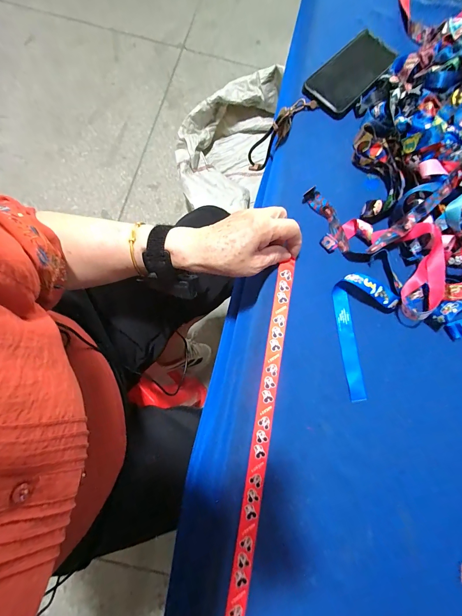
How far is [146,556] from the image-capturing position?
0.942 meters

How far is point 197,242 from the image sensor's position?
0.331 metres

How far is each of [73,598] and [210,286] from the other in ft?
3.718

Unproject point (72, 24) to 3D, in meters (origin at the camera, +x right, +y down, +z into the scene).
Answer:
(-0.756, -1.354, 1.376)

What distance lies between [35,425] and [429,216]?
49.2 centimetres

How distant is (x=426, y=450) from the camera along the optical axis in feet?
1.153

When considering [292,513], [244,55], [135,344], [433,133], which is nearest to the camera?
[292,513]

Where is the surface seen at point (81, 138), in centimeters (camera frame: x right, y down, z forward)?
(-64.0, -72.5, 123.6)

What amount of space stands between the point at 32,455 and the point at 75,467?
4.5 centimetres

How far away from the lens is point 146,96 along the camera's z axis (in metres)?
1.349

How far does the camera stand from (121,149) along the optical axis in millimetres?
1259

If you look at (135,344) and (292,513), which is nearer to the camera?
(292,513)

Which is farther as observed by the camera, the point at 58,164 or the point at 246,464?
the point at 58,164

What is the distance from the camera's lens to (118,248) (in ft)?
1.113

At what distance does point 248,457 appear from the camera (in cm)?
33.8

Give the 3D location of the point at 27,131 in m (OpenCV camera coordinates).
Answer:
(-0.872, -0.754, 1.235)

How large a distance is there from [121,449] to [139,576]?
2.806ft

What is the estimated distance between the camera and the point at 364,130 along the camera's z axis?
16.54 inches

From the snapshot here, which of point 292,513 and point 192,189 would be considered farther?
point 192,189

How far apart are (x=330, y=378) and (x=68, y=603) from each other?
118.9 cm

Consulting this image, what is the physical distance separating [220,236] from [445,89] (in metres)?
0.446

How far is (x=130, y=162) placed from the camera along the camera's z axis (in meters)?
1.246

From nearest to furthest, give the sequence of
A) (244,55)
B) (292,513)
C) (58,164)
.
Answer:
(292,513), (58,164), (244,55)
